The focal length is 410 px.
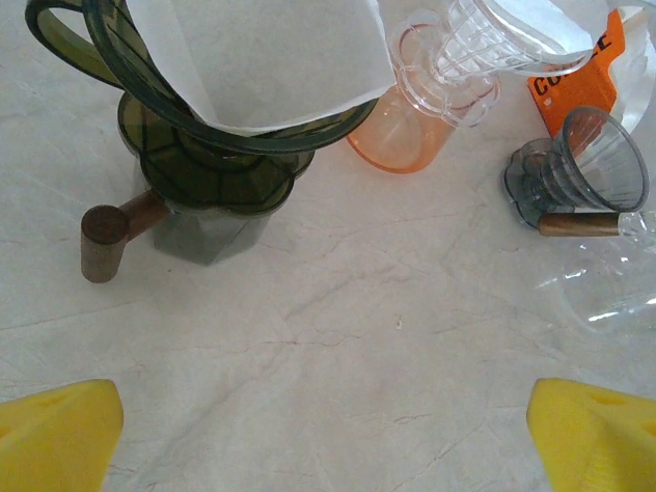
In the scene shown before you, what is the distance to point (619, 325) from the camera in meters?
0.43

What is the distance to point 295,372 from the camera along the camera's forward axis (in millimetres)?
282

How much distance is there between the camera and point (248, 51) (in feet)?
0.61

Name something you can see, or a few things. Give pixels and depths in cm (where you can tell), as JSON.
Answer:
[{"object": "orange package", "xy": [574, 96], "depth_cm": 44.6}, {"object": "grey dripper", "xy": [586, 168]}]

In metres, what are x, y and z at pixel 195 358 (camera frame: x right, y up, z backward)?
(-0.085, -0.073, -0.260)

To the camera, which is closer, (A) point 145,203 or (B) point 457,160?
(A) point 145,203

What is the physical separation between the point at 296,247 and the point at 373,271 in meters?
0.07

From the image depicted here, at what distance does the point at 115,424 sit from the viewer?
0.09 m

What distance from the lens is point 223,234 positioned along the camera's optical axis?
292 mm

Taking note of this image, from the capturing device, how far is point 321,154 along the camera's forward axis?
34.7 cm

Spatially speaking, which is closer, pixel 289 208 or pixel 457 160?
pixel 289 208

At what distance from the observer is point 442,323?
34.3cm

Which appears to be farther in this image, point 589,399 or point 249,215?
point 249,215

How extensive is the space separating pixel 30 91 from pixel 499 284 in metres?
0.40

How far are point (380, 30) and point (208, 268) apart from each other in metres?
0.19

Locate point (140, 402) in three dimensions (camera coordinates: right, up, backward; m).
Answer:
(-0.113, -0.094, -0.241)

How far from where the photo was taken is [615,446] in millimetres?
69

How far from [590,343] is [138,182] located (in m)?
0.43
